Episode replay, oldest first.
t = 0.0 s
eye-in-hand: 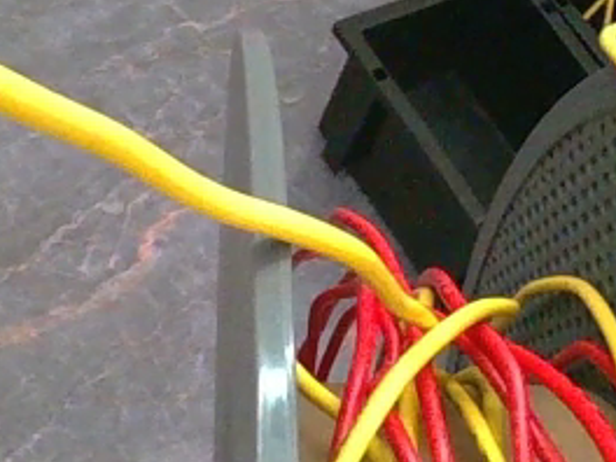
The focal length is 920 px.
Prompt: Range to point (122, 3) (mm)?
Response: 525 mm.

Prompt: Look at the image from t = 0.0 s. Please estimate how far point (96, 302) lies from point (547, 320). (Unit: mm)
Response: 300 mm.

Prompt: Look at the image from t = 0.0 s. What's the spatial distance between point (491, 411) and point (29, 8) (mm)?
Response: 441 mm.

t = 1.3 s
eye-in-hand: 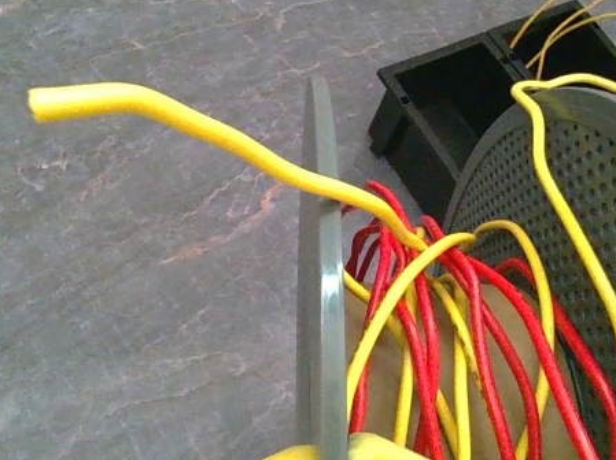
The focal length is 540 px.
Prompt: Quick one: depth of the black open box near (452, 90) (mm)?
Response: 525 mm.

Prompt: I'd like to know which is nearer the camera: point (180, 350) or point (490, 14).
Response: Point (180, 350).

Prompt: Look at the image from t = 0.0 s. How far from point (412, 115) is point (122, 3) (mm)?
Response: 190 mm.

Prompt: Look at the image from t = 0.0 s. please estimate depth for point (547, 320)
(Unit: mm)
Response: 172 mm.

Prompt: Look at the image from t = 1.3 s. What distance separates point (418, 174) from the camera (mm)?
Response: 459 mm.

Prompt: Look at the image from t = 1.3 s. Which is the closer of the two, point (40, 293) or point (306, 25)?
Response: Point (40, 293).

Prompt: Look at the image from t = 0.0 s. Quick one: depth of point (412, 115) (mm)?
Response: 434 mm.

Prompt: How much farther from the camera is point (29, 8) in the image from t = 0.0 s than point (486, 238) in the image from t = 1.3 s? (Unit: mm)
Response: 335 mm.

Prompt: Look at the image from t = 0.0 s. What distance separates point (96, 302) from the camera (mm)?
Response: 434 mm.

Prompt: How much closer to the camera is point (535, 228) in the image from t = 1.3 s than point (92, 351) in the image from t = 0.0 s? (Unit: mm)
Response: 277 mm.

